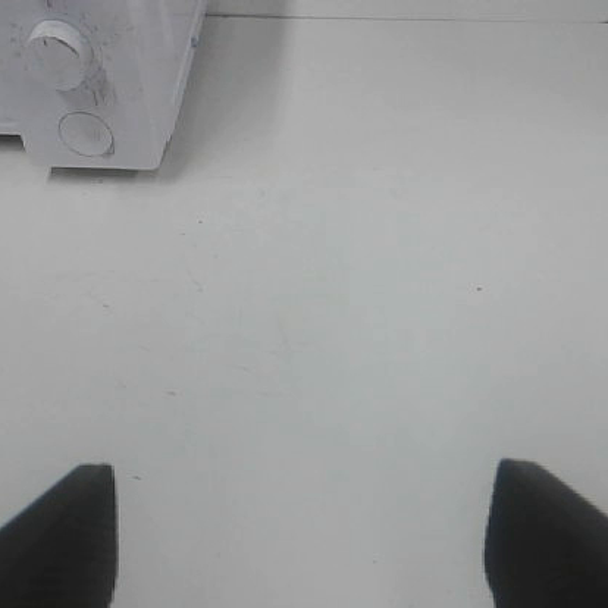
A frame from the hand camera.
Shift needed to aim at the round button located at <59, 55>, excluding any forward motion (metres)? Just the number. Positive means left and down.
[0.136, -0.066]
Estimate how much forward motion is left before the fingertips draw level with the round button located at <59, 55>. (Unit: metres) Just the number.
0.365
